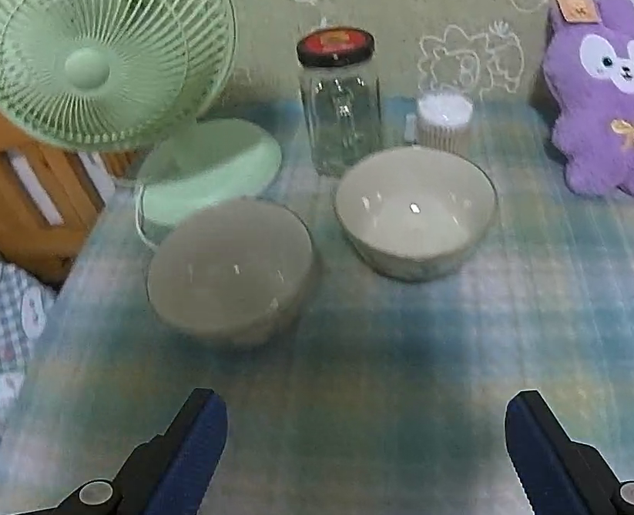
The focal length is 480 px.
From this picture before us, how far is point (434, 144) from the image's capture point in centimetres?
44.8

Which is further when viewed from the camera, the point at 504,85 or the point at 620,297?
the point at 504,85

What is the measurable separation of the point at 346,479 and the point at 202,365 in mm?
148

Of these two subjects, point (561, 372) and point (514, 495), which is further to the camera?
point (561, 372)

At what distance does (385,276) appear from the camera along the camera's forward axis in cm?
40.0

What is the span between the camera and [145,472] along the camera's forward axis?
0.085m

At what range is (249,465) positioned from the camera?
12.20 inches

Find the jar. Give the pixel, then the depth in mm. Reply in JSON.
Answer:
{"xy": [340, 105], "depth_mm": 414}

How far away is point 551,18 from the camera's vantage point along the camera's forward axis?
421mm

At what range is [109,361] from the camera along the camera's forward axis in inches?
15.06

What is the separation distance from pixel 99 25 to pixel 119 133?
10.2 centimetres

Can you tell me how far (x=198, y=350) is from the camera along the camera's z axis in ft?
1.244

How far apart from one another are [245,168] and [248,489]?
323mm

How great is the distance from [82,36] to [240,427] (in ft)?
0.990

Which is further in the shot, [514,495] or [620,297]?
[620,297]

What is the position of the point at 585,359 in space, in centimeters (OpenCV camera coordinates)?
(20.7, 7.8, 31.9)

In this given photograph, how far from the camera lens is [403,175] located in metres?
0.401

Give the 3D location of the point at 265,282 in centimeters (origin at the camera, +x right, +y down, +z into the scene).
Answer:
(-4.2, 2.1, 38.6)
